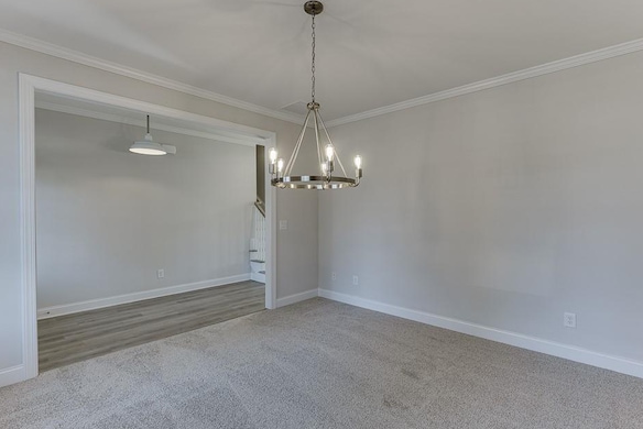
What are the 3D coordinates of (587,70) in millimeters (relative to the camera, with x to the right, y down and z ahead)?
(2311, -1250, 2917)

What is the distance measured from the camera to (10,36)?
8.19 ft

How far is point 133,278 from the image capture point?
16.0ft

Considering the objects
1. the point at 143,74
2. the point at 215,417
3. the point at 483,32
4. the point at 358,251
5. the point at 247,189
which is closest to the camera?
the point at 215,417

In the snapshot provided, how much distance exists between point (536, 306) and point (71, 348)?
14.9 ft

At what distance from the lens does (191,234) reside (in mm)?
5521

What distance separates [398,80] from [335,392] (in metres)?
2.95

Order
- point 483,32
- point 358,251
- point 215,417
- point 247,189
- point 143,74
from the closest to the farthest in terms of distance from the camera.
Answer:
point 215,417
point 483,32
point 143,74
point 358,251
point 247,189

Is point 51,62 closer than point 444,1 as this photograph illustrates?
No

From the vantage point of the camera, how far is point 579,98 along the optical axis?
2957 millimetres

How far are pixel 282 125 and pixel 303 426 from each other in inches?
143

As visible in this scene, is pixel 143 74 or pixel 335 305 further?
pixel 335 305

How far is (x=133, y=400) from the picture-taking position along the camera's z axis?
7.60ft

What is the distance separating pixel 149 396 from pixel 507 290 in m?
3.30

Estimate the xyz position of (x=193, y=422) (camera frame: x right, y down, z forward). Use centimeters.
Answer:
(-81, 132, 209)

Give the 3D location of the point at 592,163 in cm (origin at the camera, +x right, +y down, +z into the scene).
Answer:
(234, -44, 289)

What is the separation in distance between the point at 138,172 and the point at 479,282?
482cm

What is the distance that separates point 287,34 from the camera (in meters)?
2.54

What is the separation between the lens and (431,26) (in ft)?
8.00

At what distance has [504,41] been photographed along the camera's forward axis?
8.75 ft

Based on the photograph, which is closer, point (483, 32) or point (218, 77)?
point (483, 32)

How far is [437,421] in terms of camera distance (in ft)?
6.95

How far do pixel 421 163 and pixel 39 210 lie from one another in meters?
4.74
